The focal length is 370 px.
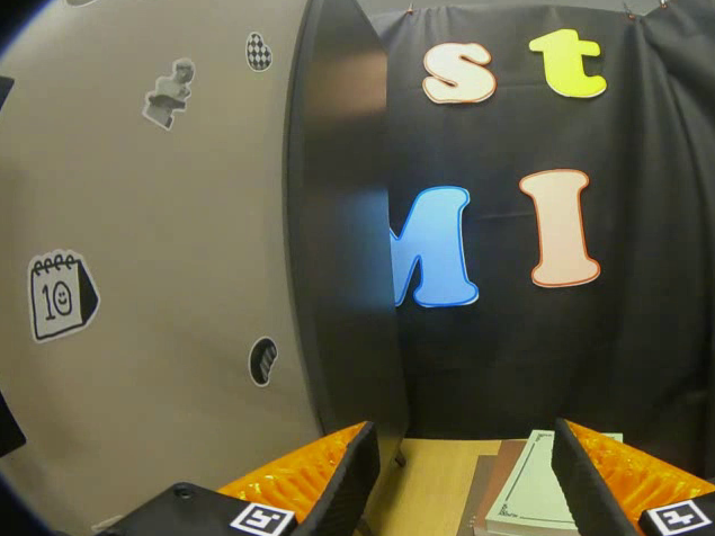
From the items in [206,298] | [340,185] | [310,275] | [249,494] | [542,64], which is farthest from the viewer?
[542,64]

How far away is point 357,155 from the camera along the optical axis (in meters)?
0.494

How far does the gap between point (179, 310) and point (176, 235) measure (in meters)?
0.052

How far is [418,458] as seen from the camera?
0.673 metres

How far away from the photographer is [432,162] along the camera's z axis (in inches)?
32.00

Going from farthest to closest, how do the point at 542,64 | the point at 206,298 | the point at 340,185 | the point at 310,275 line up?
1. the point at 542,64
2. the point at 340,185
3. the point at 310,275
4. the point at 206,298

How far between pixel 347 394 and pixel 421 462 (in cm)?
40.1

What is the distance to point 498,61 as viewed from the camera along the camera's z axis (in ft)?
2.537

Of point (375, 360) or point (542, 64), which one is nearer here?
point (375, 360)

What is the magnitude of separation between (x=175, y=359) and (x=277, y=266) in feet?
0.492

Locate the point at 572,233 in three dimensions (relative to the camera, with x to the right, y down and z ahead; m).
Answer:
(0.470, -0.092, 0.696)

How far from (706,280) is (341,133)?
762mm

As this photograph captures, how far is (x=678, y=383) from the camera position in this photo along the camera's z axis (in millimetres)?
532

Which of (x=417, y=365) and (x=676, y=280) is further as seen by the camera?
(x=417, y=365)

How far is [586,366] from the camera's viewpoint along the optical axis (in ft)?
2.216

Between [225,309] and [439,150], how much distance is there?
0.714 meters

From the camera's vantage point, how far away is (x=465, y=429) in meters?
0.784

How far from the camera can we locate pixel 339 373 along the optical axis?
15.65 inches

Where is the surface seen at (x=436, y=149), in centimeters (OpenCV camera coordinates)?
(17.5, -32.5, 81.2)

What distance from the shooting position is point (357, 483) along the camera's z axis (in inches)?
4.19

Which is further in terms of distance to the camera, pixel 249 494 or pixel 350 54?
pixel 350 54

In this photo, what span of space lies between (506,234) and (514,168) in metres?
0.183

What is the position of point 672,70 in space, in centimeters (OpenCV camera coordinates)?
(72.7, -60.1, 51.7)
